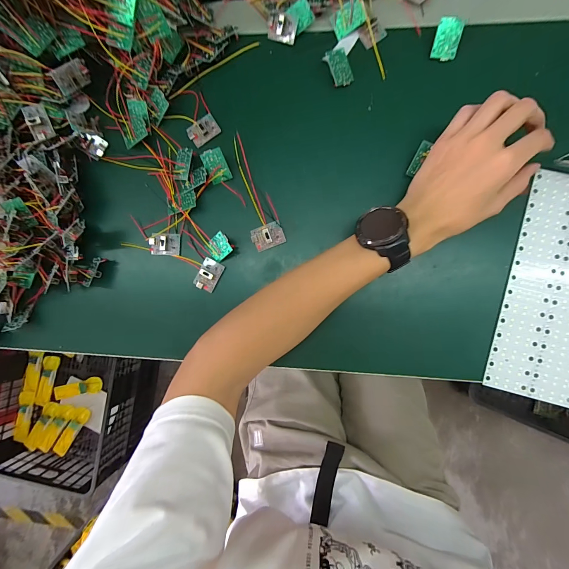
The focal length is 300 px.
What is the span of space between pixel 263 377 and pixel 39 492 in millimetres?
1348

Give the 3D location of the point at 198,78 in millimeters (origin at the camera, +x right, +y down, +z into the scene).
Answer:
(-105, -251, 362)

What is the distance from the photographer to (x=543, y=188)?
318mm

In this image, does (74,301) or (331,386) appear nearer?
(74,301)

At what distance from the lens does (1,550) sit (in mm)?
1200

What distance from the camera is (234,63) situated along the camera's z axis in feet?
1.178

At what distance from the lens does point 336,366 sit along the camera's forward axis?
332 mm

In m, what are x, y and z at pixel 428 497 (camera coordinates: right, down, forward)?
(0.204, 0.302, 0.421)

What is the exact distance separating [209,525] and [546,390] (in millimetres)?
351

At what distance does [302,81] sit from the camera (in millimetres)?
344

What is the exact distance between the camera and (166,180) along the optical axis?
0.357 m

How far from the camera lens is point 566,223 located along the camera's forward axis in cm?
31.6

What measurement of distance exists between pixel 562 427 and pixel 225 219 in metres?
1.173

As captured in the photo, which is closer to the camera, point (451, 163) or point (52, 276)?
point (451, 163)

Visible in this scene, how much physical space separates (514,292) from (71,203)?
510 mm

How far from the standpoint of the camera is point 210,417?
0.820ft

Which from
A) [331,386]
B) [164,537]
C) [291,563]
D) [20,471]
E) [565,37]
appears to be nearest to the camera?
[164,537]

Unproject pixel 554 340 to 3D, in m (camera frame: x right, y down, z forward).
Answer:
(0.285, 0.059, 0.314)

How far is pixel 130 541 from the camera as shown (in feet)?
0.606

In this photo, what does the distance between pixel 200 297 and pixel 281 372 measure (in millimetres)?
216

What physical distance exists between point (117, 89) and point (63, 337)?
0.317 m

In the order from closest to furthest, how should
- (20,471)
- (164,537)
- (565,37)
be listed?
(164,537)
(565,37)
(20,471)

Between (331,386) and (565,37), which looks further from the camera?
(331,386)
